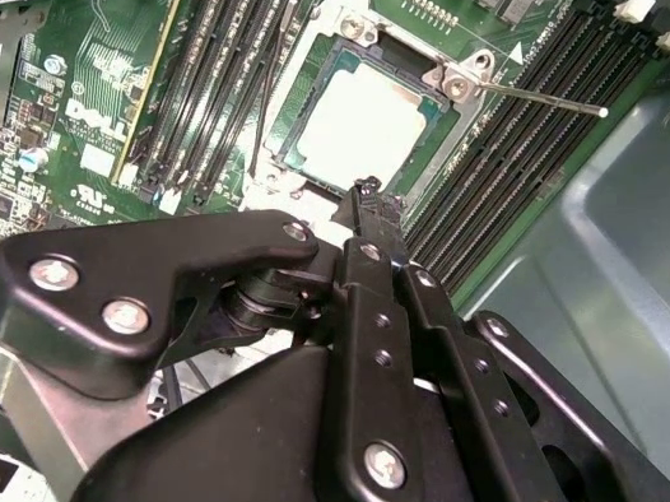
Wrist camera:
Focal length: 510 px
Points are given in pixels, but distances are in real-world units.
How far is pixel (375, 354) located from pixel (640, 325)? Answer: Straight line: 114 mm.
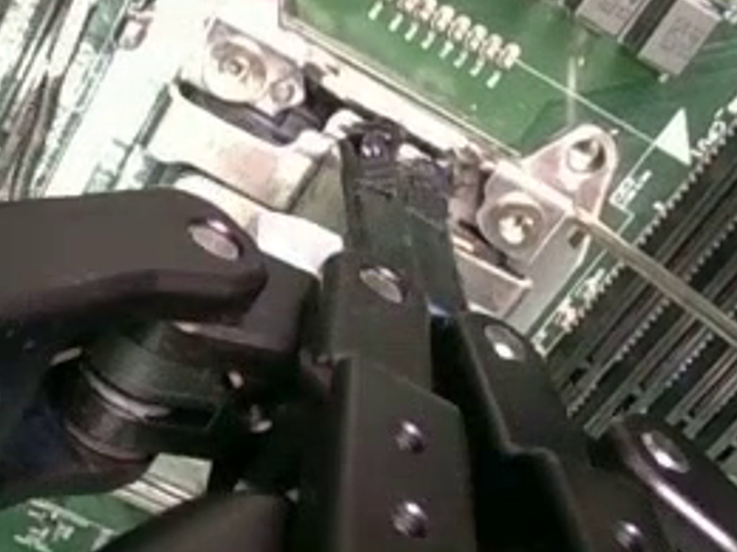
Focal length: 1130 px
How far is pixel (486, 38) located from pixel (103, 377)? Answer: Straight line: 76 mm.
